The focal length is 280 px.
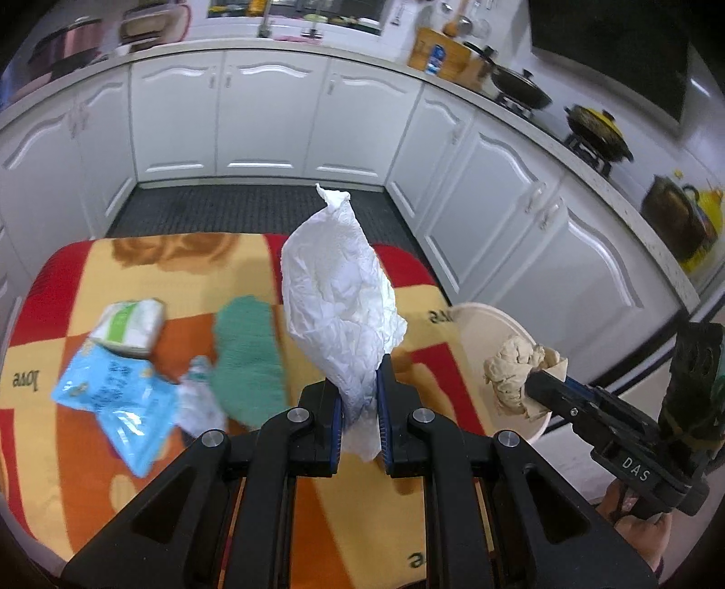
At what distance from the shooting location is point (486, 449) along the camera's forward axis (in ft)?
0.209

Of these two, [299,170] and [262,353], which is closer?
[262,353]

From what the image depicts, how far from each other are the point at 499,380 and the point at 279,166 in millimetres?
1395

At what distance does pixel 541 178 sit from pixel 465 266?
434mm

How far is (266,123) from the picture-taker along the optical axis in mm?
1054

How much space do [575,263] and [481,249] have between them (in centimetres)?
36.4

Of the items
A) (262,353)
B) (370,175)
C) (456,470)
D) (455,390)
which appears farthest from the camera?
(370,175)

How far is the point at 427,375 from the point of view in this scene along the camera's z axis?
0.274 meters

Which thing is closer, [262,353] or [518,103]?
[262,353]

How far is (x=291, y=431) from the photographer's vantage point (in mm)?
69

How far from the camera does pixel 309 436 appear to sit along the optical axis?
7.1 cm

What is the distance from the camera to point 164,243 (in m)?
0.284

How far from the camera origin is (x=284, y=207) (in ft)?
4.070

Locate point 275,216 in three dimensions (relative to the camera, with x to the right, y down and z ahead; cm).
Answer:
(-37.6, -36.1, 118.4)

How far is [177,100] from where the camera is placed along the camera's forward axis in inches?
31.51

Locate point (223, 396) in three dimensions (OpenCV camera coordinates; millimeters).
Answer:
(-93, 69, 168)

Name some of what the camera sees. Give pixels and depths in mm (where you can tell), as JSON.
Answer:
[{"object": "green-and-white tissue pack", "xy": [128, 325], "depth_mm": 190}, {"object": "white paper towel", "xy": [339, 299], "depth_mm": 95}, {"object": "bench", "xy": [353, 521], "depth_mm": 167}, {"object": "green cloth", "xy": [247, 357], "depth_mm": 193}, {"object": "small clear wrapper", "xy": [200, 399]}, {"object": "blue plastic packet", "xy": [117, 408]}]

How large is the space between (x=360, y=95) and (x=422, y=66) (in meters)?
0.459
